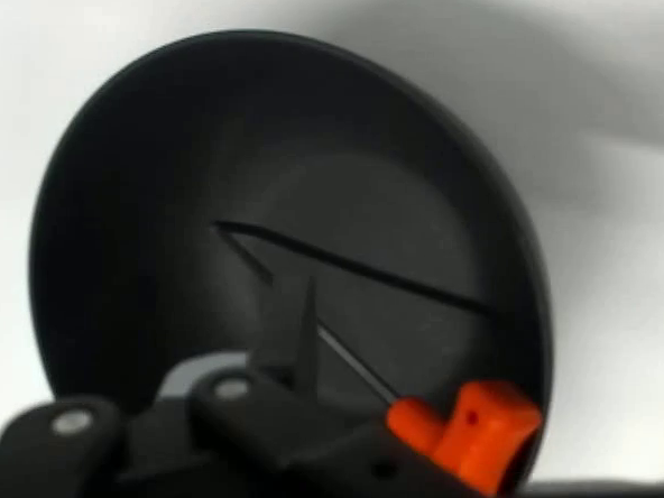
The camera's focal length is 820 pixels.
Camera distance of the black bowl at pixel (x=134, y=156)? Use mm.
279 mm
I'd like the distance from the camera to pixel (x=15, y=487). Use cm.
9.4 cm
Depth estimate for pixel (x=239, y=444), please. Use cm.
10.7 cm
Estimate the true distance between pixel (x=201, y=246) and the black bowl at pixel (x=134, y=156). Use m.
0.042 m
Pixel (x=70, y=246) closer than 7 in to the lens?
no
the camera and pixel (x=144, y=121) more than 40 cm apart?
no
